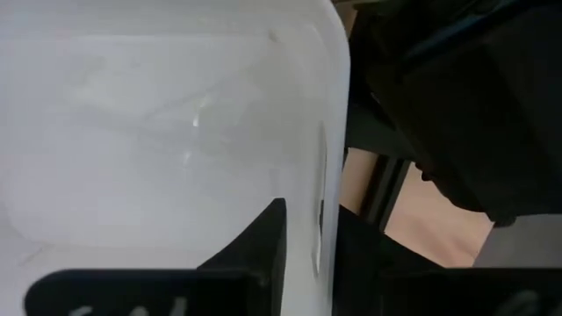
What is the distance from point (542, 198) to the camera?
82mm

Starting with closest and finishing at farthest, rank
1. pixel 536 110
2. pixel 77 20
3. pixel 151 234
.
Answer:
1. pixel 536 110
2. pixel 77 20
3. pixel 151 234

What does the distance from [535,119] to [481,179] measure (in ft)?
0.082

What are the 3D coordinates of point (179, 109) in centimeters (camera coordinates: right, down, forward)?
(-6.7, -3.4, 19.1)

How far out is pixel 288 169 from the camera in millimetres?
203

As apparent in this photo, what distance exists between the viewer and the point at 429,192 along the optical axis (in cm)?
26.5

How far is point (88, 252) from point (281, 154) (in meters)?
0.166

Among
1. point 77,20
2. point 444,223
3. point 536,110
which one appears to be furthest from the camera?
point 444,223

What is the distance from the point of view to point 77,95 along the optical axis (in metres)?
0.188

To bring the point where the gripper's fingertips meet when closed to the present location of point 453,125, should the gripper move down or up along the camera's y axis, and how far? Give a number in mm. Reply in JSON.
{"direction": "up", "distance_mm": 28}

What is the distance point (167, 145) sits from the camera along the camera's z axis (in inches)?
7.79

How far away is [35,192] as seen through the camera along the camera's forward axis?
0.674 ft

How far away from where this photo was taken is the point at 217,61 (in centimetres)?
18.4

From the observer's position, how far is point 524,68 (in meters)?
0.062

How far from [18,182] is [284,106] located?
0.199 m

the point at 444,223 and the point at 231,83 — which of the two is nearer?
the point at 231,83

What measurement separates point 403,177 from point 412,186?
30mm

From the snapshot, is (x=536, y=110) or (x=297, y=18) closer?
(x=536, y=110)

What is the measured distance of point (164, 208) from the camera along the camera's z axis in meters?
0.210

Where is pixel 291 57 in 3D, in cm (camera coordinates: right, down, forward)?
(0.7, -6.7, 18.5)

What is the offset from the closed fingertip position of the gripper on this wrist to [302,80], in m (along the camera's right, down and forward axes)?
(0.005, -0.072, 0.080)

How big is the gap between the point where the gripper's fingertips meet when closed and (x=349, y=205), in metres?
0.163

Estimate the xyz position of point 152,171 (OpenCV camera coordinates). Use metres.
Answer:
(-0.091, 0.008, 0.203)

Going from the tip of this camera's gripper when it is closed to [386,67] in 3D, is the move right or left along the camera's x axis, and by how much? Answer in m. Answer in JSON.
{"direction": "right", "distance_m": 0.022}

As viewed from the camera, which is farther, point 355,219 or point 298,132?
point 298,132

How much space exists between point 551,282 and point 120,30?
21.8cm

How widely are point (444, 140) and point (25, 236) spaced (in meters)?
0.282
